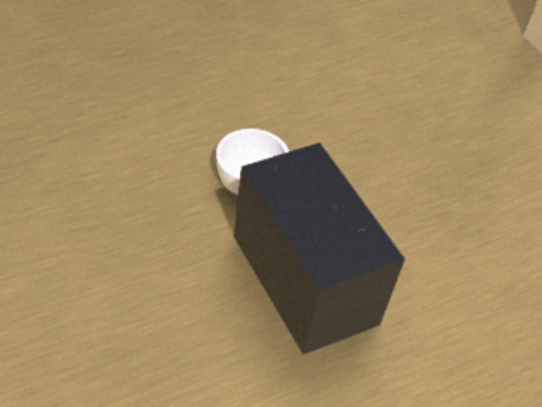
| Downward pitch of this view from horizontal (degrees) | 48 |
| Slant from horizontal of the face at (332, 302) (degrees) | 90 |
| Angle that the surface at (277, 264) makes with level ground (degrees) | 90 |
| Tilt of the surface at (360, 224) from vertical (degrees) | 90 |
